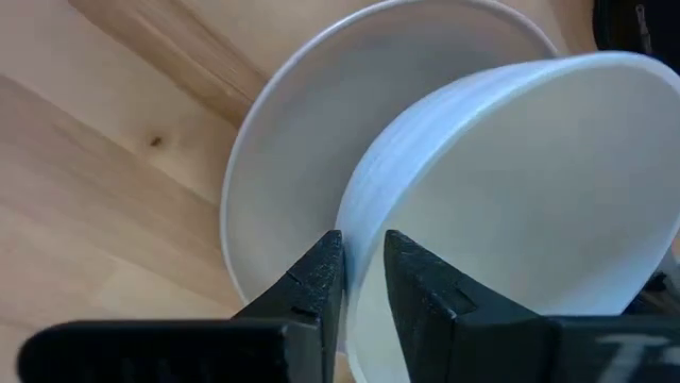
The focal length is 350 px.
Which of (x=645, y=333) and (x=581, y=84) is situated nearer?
(x=645, y=333)

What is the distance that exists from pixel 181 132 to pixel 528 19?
0.551 feet

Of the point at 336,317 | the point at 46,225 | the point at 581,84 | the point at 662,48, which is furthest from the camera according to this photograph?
the point at 662,48

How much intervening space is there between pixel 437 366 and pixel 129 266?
0.482 feet

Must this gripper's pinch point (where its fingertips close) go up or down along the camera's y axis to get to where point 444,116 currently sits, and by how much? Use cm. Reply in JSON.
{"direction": "up", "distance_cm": 3.9}

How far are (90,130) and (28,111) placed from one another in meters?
0.02

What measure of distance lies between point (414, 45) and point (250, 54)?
72mm

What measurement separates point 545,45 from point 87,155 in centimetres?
21.5

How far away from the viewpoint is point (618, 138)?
0.406ft

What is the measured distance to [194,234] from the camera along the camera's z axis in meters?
0.16

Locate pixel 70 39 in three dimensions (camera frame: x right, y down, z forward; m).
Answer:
(-0.093, -0.053, 0.119)

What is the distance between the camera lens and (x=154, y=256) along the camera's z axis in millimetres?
160

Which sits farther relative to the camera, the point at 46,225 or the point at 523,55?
the point at 523,55

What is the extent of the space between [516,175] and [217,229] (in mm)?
135

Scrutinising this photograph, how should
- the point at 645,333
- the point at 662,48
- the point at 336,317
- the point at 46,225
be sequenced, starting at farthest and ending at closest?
the point at 662,48
the point at 46,225
the point at 336,317
the point at 645,333

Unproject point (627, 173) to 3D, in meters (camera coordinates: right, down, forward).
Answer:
(0.110, -0.007, 0.131)

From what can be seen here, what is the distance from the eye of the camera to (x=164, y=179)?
0.483ft

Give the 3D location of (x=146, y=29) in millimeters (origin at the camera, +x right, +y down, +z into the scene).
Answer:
(-70, -59, 124)

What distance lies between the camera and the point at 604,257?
147 millimetres

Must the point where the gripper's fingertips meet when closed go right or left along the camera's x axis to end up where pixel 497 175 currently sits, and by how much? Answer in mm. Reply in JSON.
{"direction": "right", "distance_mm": 55}

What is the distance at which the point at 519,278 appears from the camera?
15.9cm

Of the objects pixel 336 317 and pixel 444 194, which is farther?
pixel 444 194

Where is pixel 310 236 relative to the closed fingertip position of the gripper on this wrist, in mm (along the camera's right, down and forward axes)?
(-26, 4, 71)

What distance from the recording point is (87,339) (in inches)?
1.33

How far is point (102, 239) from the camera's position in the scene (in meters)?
0.15

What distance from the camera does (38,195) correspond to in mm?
136

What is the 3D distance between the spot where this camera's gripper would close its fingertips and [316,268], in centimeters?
3.6
